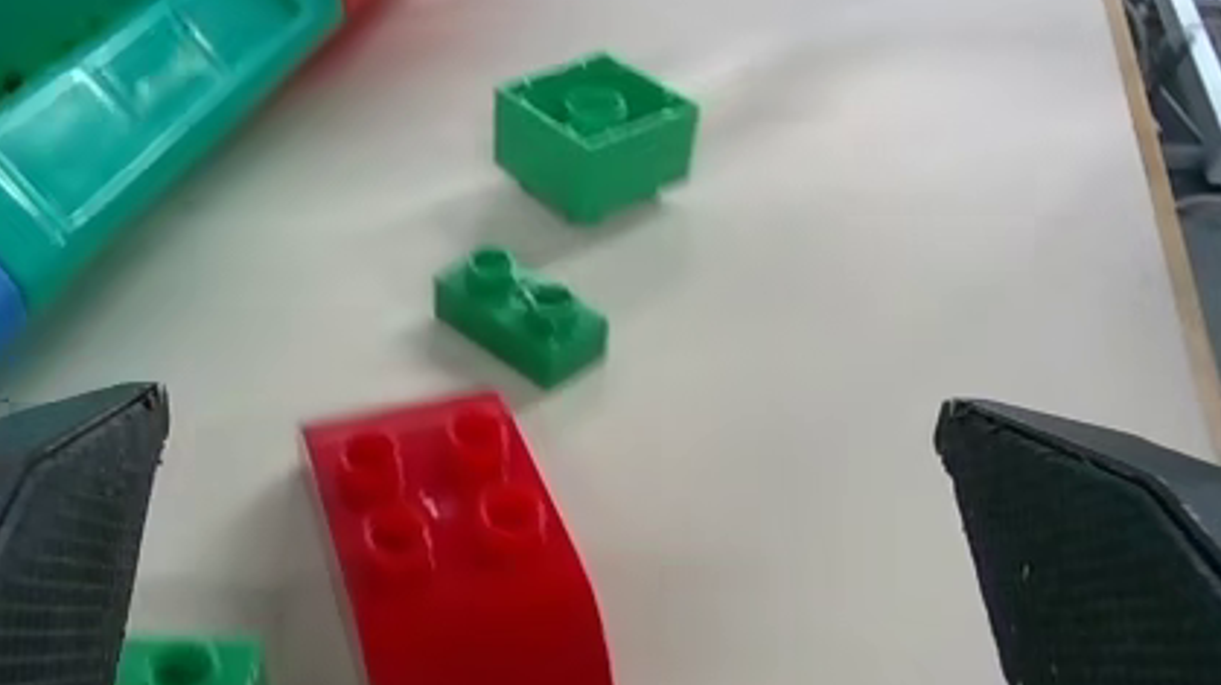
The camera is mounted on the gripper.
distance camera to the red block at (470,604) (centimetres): 15
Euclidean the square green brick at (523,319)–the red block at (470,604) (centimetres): 7
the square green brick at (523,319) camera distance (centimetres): 21
